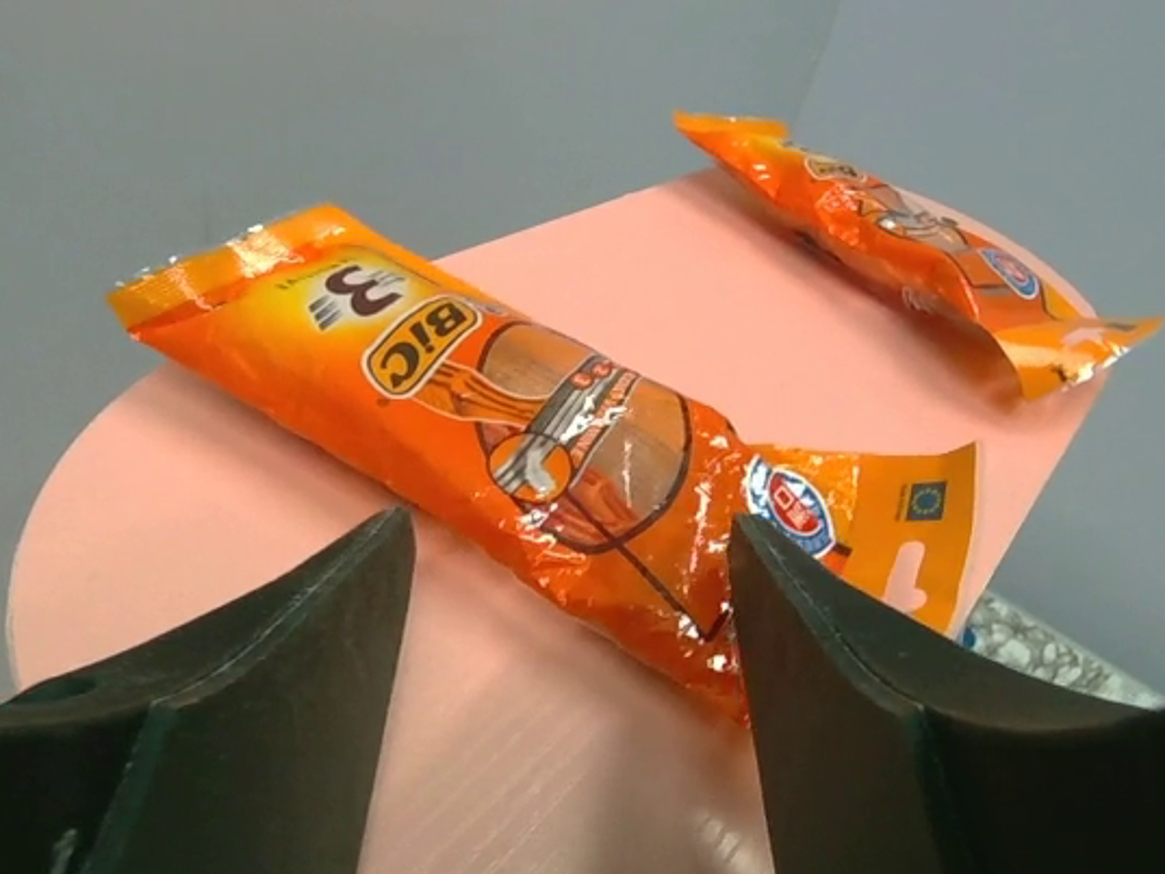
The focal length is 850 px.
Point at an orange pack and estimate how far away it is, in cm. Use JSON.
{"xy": [593, 480], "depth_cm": 16.0}
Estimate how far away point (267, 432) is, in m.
0.184
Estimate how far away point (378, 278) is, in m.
0.195
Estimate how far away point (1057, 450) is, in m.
0.251
